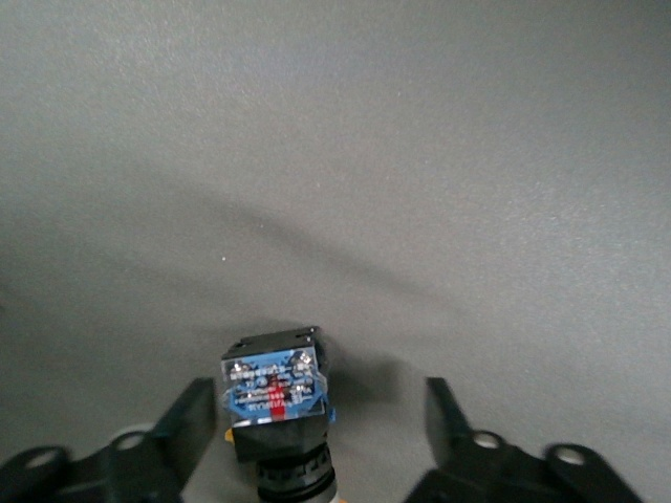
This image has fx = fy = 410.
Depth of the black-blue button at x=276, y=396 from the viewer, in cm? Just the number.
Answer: 13.8
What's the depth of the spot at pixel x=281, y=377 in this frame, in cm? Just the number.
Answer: 13.9
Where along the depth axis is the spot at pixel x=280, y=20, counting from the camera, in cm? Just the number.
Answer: 15.5
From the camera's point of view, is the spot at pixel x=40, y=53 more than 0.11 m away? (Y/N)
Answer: Y
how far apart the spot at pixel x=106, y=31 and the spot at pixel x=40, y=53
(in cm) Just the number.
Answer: 2.7
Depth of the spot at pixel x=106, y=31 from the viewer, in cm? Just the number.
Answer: 15.4
